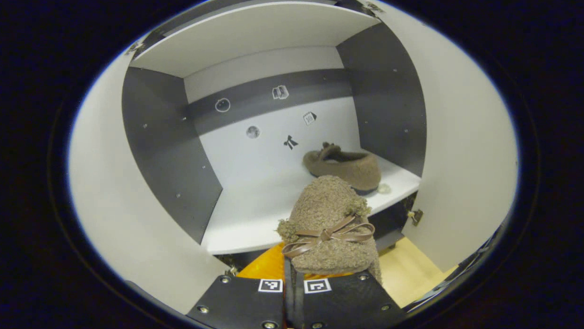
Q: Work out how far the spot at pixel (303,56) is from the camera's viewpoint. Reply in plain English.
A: Roughly 0.361 metres from the viewpoint.
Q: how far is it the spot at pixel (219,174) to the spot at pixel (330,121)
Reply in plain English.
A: Estimated: 0.428 metres.
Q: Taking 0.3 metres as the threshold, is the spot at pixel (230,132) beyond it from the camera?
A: Yes
